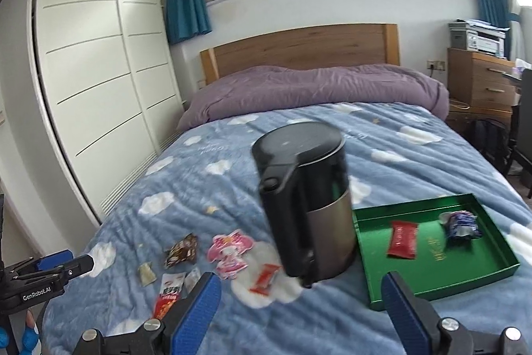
(1) Pretend the robot grabs the black electric kettle and brings it to the blue-and-white wrapped snack. Does the gripper carry it left or right in the frame?
(A) right
(B) left
Solution: A
(2) With respect to the picture, does the black electric kettle head down or up to reach the green tray @ (x=502, y=272)?
(A) down
(B) up
Solution: A
(3) Which way along the image's horizontal axis does the green tray @ (x=502, y=272) need to go to meet the black electric kettle? Choose left or right.
(A) right
(B) left
Solution: B
(4) Going by the photo, to move the red packet to where the green tray @ (x=502, y=272) is, would you go right or left?
(A) left
(B) right
Solution: B
